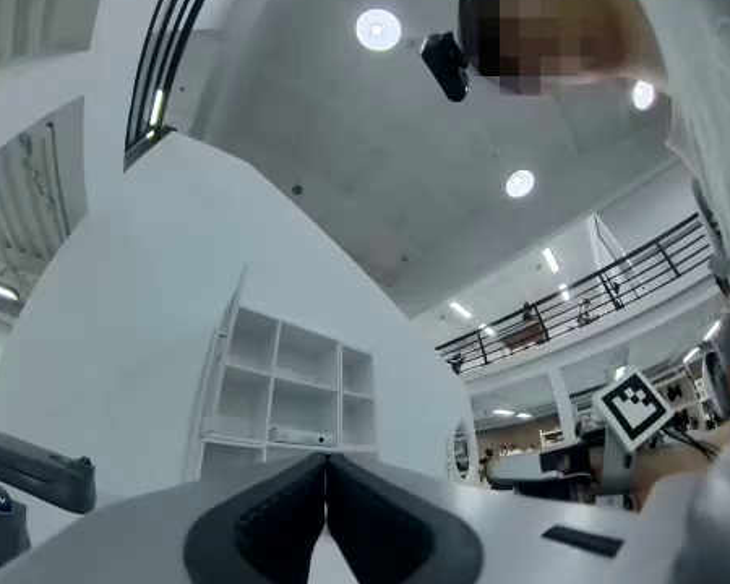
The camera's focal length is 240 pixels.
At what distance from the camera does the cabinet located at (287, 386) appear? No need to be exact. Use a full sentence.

The estimated depth of the cabinet located at (287, 386) from the camera is 119 centimeters.

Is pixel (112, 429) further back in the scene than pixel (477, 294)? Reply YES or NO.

NO

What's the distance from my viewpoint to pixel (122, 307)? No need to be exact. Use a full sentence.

The depth of pixel (122, 307) is 87 centimeters.

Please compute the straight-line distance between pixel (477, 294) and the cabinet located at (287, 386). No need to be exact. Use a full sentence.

The vector from pixel (477, 294) to the cabinet located at (287, 386) has a length of 654 centimeters.

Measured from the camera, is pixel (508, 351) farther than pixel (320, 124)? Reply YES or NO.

YES

